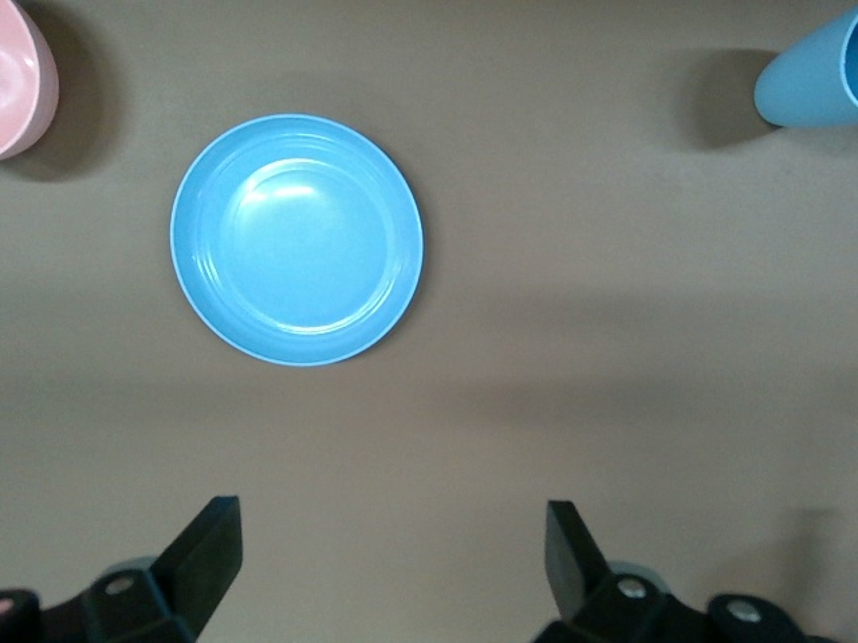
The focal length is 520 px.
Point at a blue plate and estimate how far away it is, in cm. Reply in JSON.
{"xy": [296, 240], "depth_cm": 42.5}
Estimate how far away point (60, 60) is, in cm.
39.7
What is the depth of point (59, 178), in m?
0.41
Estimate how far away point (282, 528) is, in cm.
48.7
